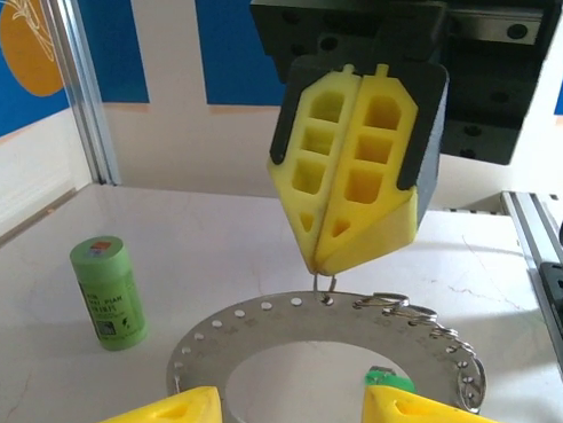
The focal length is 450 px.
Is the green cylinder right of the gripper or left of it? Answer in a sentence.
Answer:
It's left for the green cylinder.
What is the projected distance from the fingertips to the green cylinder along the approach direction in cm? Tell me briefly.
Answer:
Roughly 28.6 cm ahead of the tips.
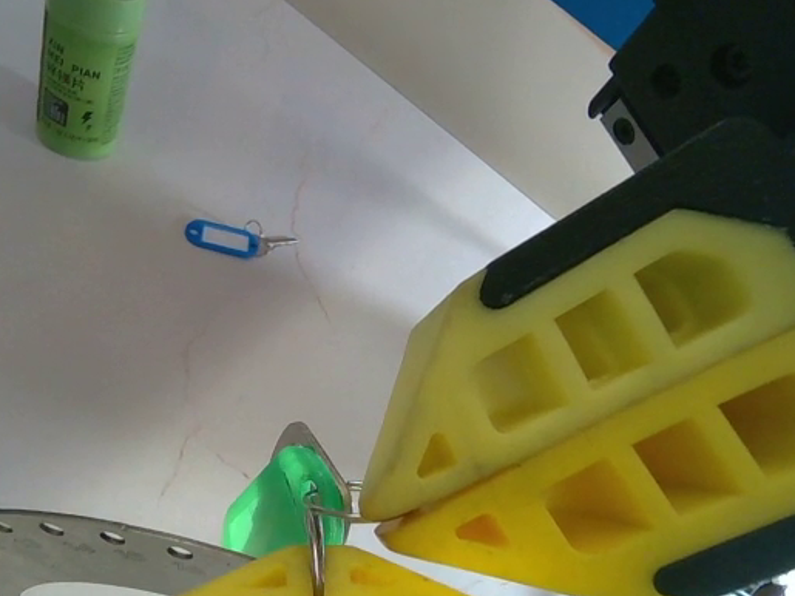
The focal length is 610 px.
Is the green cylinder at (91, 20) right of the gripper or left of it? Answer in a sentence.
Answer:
It's left for the green cylinder.
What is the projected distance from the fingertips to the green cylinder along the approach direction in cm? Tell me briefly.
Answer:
Roughly 28.8 cm ahead of the tips.
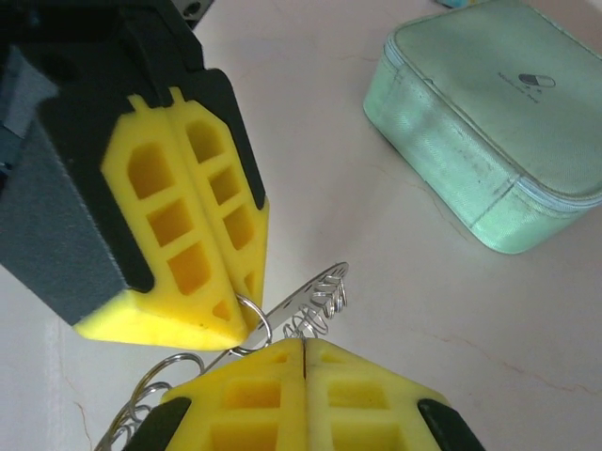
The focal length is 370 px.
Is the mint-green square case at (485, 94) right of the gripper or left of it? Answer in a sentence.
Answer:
It's right for the mint-green square case.
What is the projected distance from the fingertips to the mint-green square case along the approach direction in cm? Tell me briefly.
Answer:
Roughly 30.1 cm ahead of the tips.
